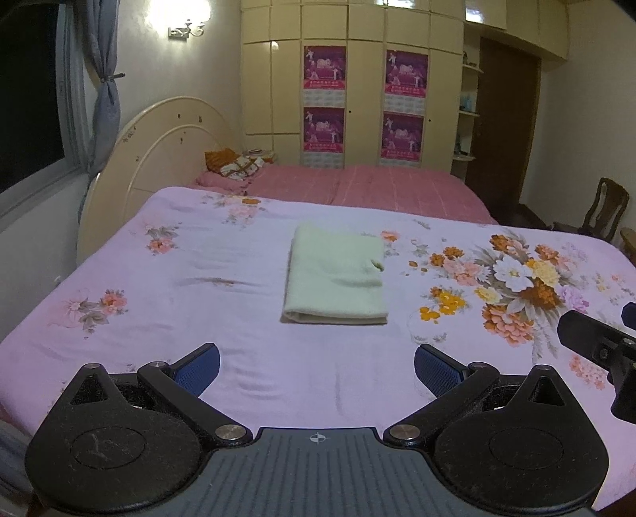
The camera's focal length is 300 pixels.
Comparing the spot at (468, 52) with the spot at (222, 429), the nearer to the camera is the spot at (222, 429).
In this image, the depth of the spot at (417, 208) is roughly 1.56 meters.
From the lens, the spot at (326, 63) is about 2.17 meters away.
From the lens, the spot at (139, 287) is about 0.56 meters away.
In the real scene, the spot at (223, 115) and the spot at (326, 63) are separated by 1.04 meters, point to point.
